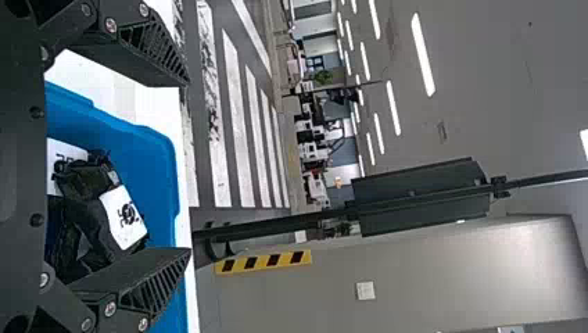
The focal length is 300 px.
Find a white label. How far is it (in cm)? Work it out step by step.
Pixel: (125, 221)
Endpoints: (109, 192), (134, 242)
Size in the image = √((134 − 109)² + (242 − 192)²) = 56 px
True size ≈ 6.5 cm
Distance = focal length × true size / size in the image = 300 × 6.5 / 56 = 34.8 cm
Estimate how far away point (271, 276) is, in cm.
237.6
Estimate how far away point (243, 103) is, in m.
4.152
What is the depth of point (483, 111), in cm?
315.0
